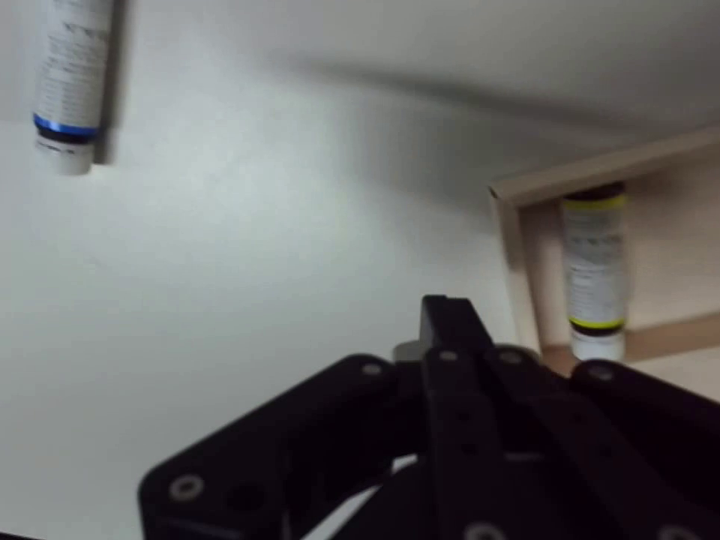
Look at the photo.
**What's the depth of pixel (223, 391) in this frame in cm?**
28.7cm

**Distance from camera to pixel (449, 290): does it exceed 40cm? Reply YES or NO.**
NO

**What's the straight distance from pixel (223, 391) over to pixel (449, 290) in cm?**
12.9cm

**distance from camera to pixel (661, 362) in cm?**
25.3cm

